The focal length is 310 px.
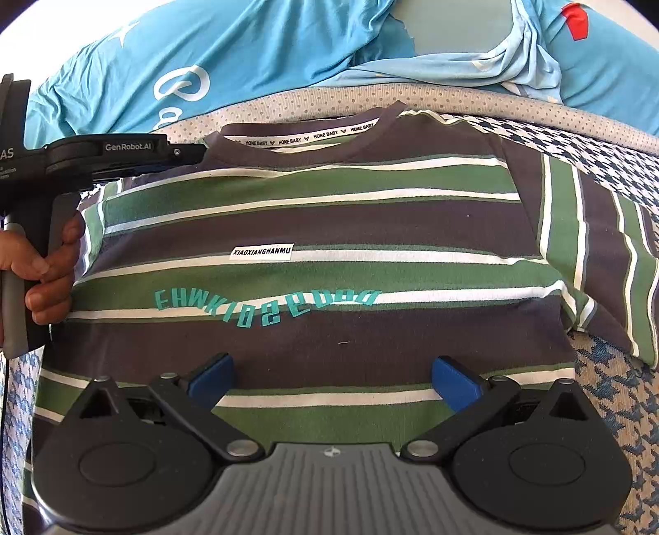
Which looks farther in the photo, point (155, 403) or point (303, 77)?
point (303, 77)

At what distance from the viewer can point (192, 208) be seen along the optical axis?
0.20 meters

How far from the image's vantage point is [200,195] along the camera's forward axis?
207mm

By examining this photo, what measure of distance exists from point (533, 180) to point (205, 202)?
0.24 m

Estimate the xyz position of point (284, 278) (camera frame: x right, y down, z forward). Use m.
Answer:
(-0.027, -0.004, 0.172)

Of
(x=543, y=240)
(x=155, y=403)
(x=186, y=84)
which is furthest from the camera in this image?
(x=186, y=84)

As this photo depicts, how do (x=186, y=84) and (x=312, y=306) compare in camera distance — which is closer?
(x=312, y=306)

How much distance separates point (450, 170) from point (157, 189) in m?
0.22

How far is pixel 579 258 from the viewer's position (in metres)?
0.15

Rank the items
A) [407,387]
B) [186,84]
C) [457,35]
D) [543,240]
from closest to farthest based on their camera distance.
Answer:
[407,387] → [543,240] → [457,35] → [186,84]

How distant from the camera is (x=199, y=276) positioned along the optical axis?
180mm

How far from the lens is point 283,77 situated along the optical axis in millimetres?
260

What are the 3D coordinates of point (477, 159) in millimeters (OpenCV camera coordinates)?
(105, -91, 191)

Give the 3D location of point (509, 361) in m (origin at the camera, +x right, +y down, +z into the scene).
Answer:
(0.086, 0.037, 0.129)

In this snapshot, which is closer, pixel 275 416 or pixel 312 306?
pixel 275 416

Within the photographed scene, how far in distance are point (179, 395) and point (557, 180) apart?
27.0 centimetres

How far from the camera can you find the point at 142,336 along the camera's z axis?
0.17 m

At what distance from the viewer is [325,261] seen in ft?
0.57

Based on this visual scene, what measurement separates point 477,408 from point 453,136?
20.2 cm

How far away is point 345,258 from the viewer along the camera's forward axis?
0.17m

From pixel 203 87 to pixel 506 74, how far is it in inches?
12.64

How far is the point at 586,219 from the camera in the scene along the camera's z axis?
6.39 inches

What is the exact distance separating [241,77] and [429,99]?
19.3 centimetres
